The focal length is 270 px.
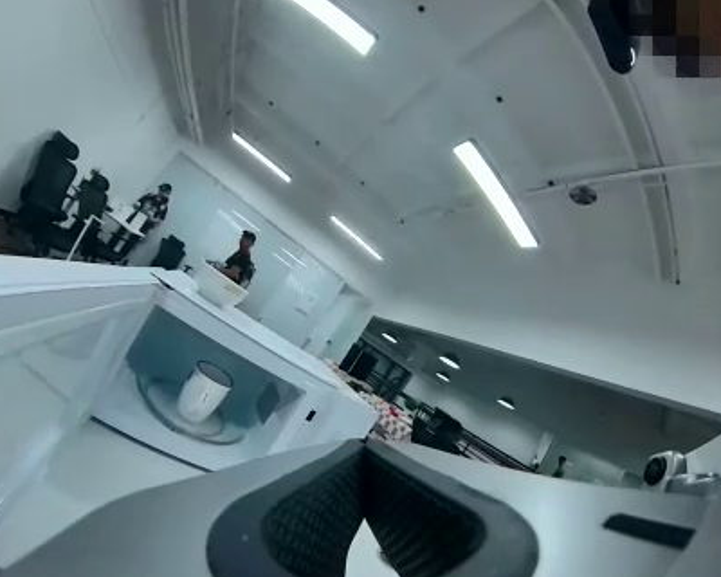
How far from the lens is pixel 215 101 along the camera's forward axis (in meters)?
4.112

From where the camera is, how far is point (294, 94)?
3.706m

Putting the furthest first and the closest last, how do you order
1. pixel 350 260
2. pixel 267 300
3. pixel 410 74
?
1. pixel 350 260
2. pixel 267 300
3. pixel 410 74

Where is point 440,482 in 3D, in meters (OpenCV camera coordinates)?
(0.024, 0.057, 0.067)

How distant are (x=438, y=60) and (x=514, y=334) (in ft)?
10.693

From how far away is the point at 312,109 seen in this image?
381.9 cm

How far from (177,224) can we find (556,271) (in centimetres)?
625.6

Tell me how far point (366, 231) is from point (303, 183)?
1.698 metres

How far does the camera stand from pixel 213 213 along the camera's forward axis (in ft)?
15.950

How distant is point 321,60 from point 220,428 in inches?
156.31

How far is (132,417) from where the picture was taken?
0.319 meters

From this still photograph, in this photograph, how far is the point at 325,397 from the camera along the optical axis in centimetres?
45.6

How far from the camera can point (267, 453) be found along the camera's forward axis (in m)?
0.408

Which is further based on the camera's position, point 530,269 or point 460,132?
point 530,269

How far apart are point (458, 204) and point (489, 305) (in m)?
1.578

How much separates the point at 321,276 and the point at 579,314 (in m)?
4.554

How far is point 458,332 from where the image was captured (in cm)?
403.2

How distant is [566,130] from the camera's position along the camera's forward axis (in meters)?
1.953

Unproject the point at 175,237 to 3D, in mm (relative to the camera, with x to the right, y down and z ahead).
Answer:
(-3434, -1002, 4498)

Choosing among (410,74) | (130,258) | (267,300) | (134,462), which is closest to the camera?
(134,462)

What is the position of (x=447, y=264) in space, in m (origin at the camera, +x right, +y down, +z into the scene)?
(1.693, -0.485, 5.139)

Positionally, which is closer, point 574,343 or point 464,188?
point 574,343

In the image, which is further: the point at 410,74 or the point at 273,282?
the point at 273,282
